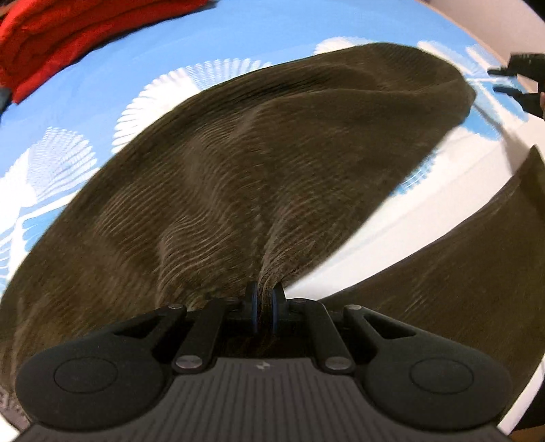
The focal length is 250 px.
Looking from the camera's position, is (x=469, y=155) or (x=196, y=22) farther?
(x=196, y=22)

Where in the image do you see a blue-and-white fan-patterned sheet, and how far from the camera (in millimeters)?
[102,88], 306 millimeters

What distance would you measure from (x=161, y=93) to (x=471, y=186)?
422 millimetres

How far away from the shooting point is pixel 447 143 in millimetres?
255

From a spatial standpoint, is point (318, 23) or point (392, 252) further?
point (318, 23)

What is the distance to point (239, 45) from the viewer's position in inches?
13.38

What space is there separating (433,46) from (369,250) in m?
0.59

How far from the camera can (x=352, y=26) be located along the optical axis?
389 millimetres

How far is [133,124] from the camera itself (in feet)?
0.87

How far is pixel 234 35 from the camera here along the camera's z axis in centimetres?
35.8

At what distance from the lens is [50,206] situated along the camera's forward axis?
0.22 meters

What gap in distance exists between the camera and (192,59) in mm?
325

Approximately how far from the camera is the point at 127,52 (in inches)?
14.04

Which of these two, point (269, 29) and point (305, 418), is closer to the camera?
point (305, 418)

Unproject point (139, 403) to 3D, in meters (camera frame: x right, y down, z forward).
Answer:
(-0.028, 0.039, 0.041)

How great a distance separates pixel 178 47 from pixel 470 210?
0.51 meters

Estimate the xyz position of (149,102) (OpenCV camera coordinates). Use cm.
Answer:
(-15.4, -16.4, 28.3)

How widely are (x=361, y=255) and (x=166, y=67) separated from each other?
14.91 inches
